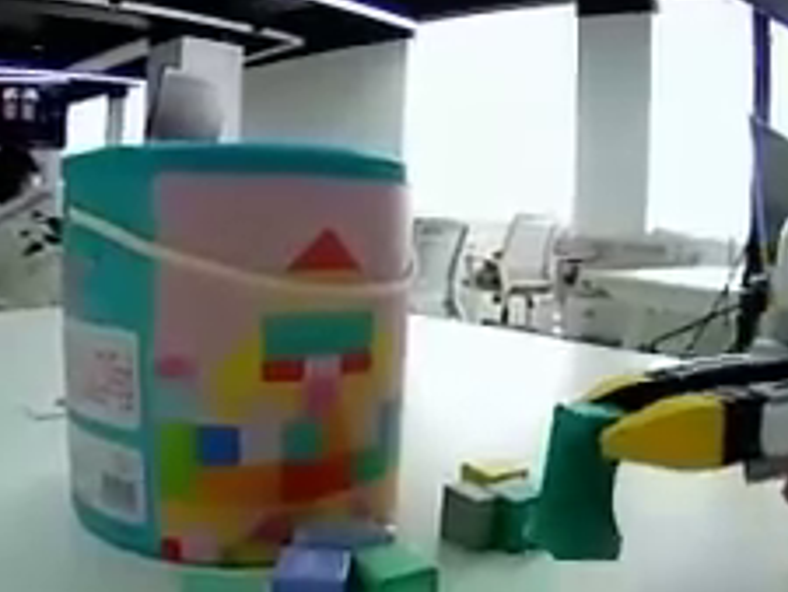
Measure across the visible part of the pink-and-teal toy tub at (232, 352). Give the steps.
Real size ≈ 17.3 cm
Edge pixels: (65, 349), (405, 355)
Size in the image = √((405 - 65)² + (355 - 349)²) = 340 px
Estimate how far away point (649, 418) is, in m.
0.256
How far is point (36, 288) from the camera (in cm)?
245.2
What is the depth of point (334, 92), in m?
6.037
